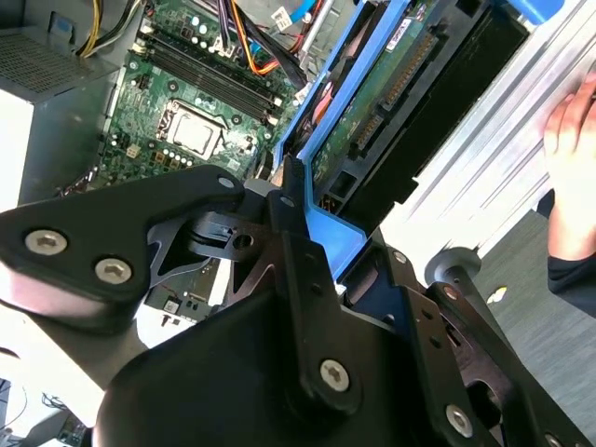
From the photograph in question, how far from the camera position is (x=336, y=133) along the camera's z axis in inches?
5.60

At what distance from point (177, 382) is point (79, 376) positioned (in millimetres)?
18

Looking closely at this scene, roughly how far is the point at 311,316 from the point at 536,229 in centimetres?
174.5

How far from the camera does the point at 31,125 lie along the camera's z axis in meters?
0.27

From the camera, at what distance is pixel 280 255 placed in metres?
0.09

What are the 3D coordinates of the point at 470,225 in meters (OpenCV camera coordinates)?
(0.238, 0.006, 0.504)

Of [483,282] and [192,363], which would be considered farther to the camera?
[483,282]

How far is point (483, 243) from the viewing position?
519 millimetres

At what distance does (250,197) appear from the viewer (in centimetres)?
11.5

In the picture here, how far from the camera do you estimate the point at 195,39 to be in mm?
358

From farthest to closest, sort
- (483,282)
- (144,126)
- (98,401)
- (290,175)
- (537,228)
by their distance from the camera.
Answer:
1. (483,282)
2. (537,228)
3. (144,126)
4. (290,175)
5. (98,401)

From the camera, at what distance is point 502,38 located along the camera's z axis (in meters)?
0.10

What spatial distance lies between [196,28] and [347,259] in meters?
0.33

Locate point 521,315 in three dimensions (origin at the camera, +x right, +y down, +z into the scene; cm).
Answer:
(108.8, 45.7, 177.3)

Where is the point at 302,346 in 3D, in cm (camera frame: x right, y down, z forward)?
(0.1, 2.3, 6.6)

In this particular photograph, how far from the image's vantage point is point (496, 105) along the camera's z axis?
41.8 centimetres

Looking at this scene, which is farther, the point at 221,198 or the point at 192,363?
the point at 221,198

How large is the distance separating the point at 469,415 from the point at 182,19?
401 mm

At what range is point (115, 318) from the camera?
64 millimetres

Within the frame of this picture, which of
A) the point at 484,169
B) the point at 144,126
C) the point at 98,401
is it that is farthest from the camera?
the point at 484,169

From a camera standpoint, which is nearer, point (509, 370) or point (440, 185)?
point (509, 370)

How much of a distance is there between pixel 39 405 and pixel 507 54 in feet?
8.18

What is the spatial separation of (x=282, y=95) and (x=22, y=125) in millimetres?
233
